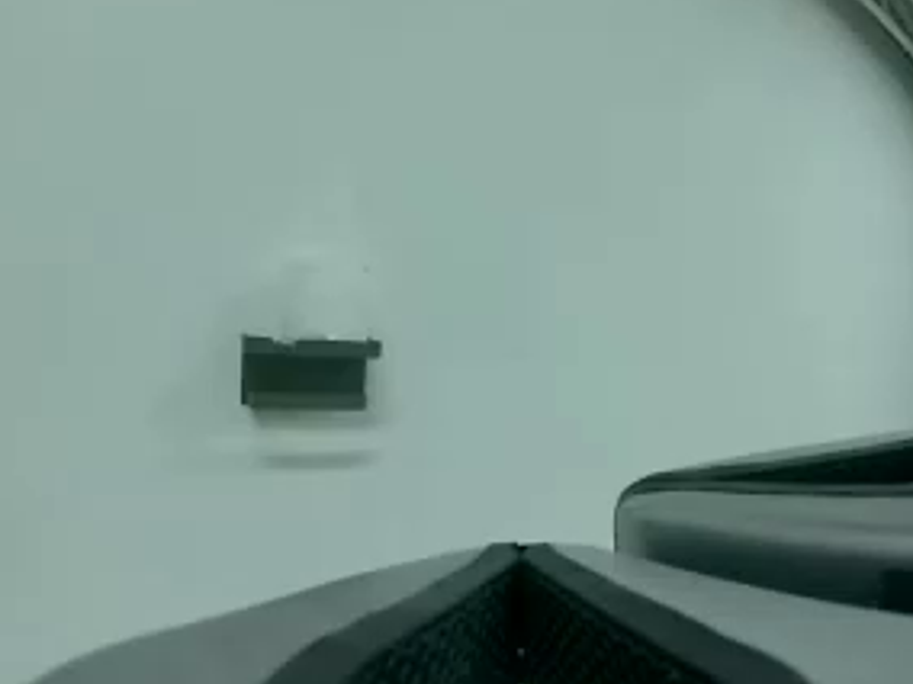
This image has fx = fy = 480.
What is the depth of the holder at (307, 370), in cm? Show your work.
Actual size ≈ 17.2 cm
Edge pixels: (241, 372), (367, 376)
Size in pixels = √((367 - 241)² + (376 - 372)²) = 126 px
Depth = focal length × actual size / size in pixels = 480 × 17.2 / 126 = 65.5 cm
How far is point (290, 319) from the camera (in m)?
0.63
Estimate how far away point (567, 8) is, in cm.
87.3
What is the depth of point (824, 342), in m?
1.38
